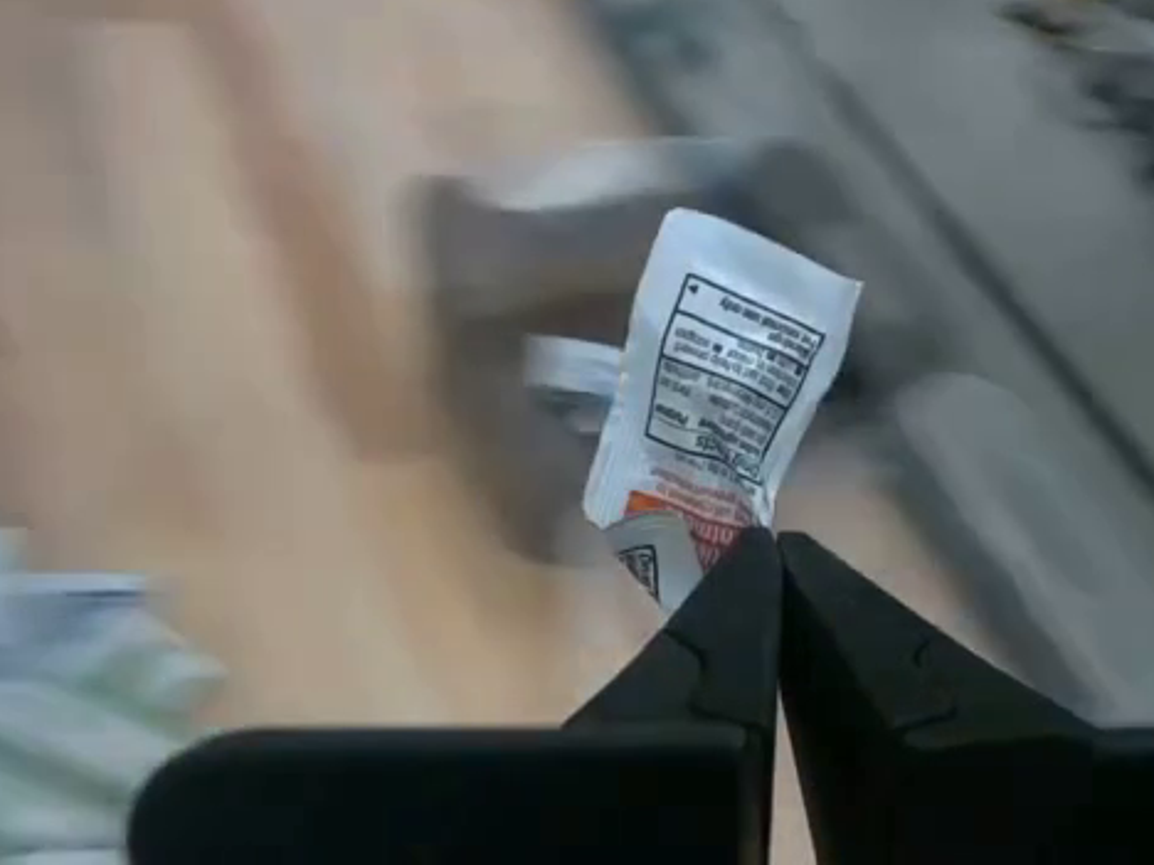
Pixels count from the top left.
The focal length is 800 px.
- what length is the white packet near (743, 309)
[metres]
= 0.043
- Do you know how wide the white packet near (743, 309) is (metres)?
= 0.029
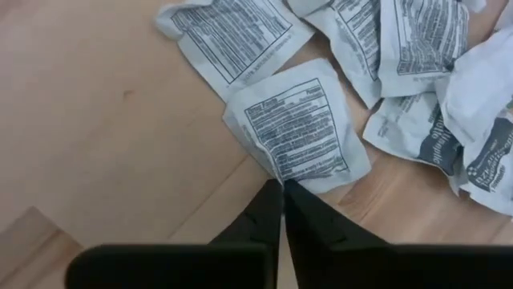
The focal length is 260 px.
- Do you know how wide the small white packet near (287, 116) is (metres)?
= 0.034
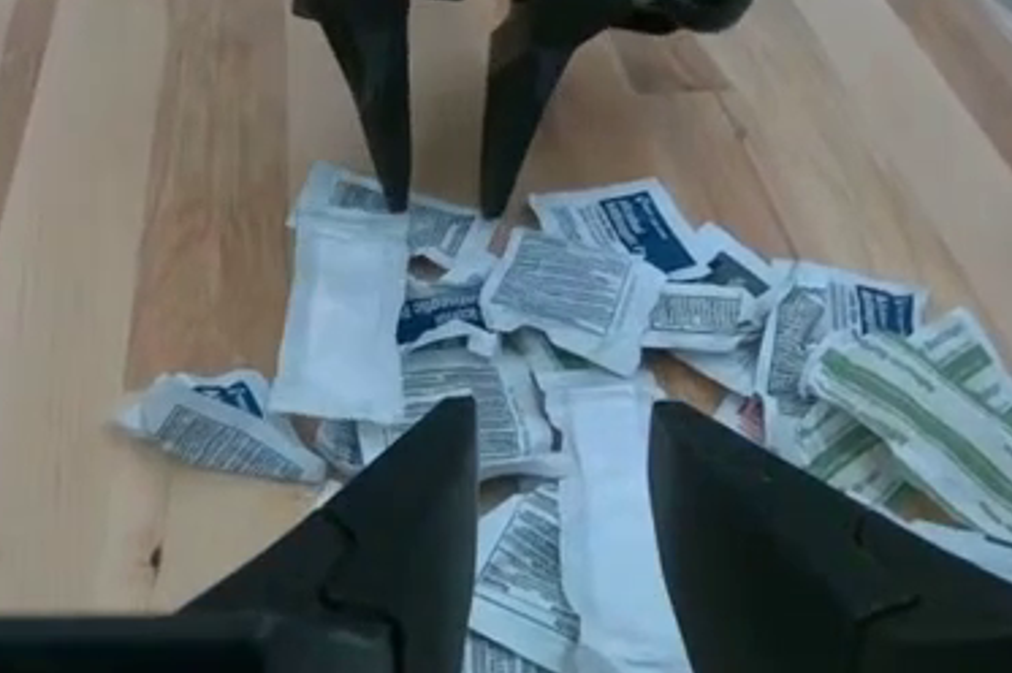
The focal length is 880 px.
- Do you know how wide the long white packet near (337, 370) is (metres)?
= 0.033
